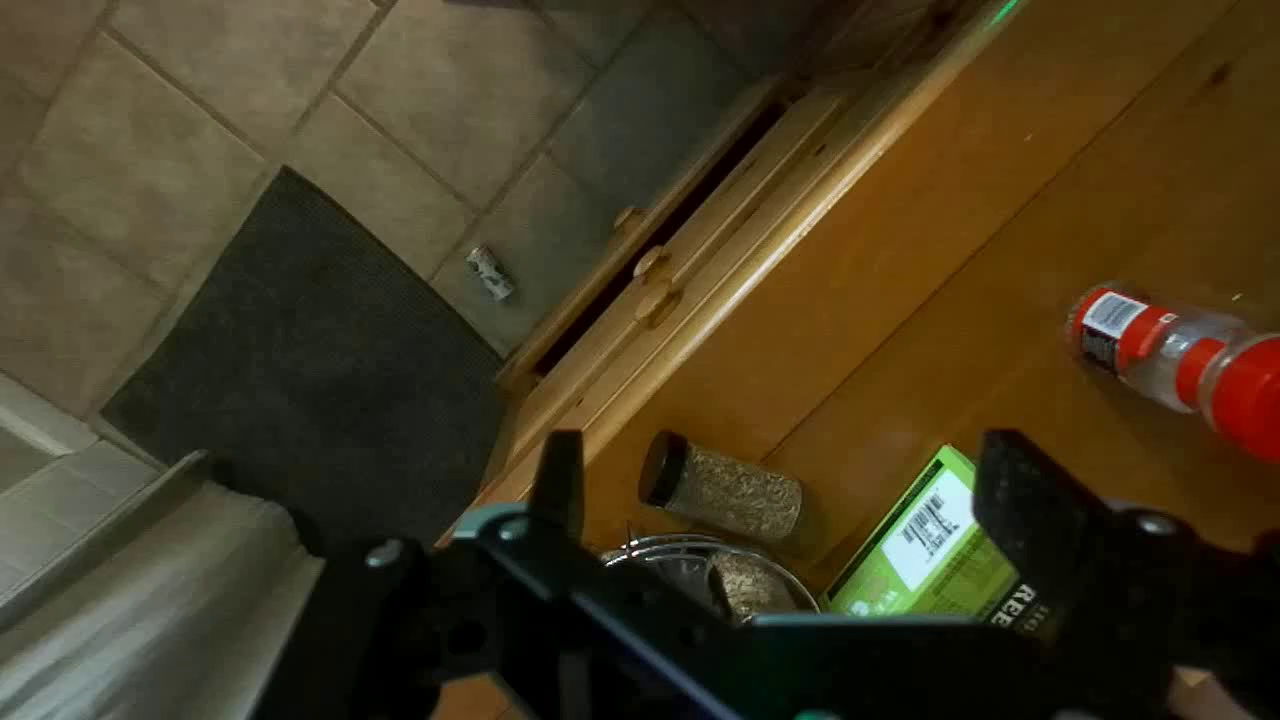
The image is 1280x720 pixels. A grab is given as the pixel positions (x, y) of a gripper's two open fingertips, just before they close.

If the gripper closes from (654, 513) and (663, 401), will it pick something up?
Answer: Yes

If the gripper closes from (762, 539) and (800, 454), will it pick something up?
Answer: No

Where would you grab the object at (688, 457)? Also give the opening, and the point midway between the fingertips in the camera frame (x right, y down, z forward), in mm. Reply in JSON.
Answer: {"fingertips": [[615, 493], [711, 417]], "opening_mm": 75, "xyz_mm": [11, 54, 435]}

